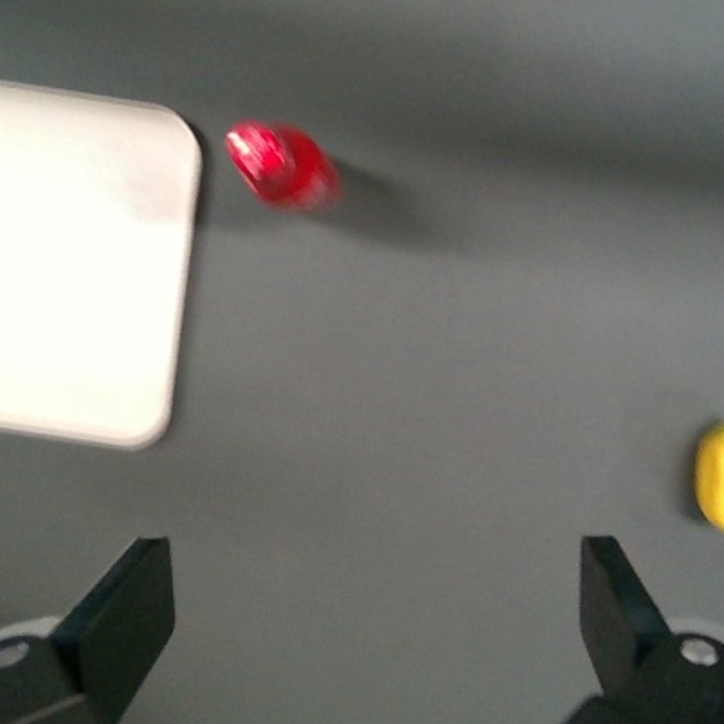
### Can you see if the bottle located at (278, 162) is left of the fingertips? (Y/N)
Y

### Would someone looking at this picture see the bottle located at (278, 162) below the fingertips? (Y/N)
N

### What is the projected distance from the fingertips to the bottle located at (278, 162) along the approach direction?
~241 millimeters

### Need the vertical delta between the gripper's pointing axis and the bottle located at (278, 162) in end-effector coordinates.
105 millimeters up

